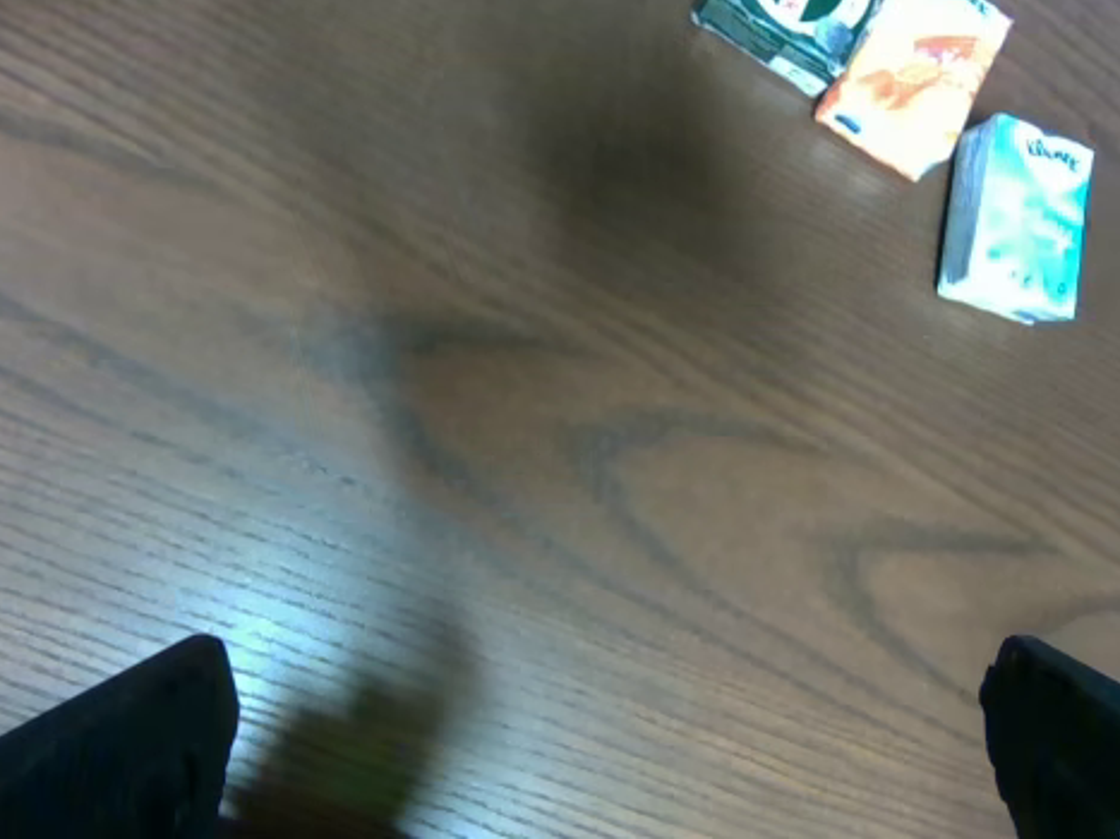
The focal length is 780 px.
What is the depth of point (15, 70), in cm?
24.7
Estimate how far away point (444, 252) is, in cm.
27.8
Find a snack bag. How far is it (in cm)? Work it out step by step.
Location: (898, 104)
Opposite edges: (865, 38), (972, 102)
Apparent size = √((972 - 865)² + (102 - 38)²) = 125 px
True size ≈ 5.0 cm
Depth = focal length · true size / apparent size = 780 · 5.0 / 125 = 31.2 cm
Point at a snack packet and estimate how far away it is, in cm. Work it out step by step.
Location: (1010, 264)
Opposite edges: (1004, 315), (1028, 122)
Apparent size = √((1028 - 1004)² + (315 - 122)²) = 194 px
True size ≈ 7.8 cm
Depth = focal length · true size / apparent size = 780 · 7.8 / 194 = 31.4 cm
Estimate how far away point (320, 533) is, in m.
0.261
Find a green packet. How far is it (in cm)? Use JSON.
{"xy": [792, 20], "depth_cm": 29.2}
